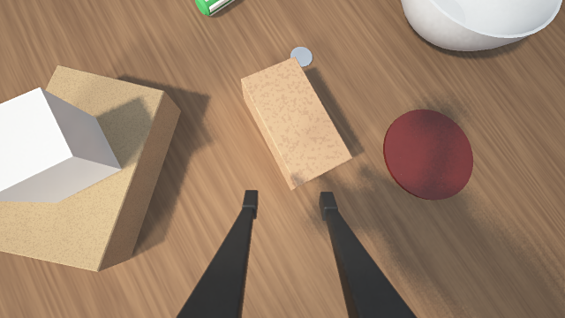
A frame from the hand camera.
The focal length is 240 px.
Prompt: i need the depth for the coin at (x=302, y=56)
Response: 25.8cm

Prompt: how far away is the box at (x=110, y=202) from the camera in this shot
Response: 17.3cm

Prompt: Which of the two, the block at (x=49, y=149) or the coaster at (x=428, y=155), is further from the camera?
Response: the coaster

Prompt: Would pixel (x=131, y=227) be farther from the viewpoint than pixel (x=340, y=207)?
Response: no

Prompt: quick q: pixel (x=537, y=267) under 51cm from the cam?
Response: yes

Prompt: I want to know how far pixel (x=161, y=11) is from the camera.
Response: 25.6cm

Prompt: Length of the straight line joining pixel (x=537, y=267) and the coin at (x=302, y=56)?
Response: 32.1cm

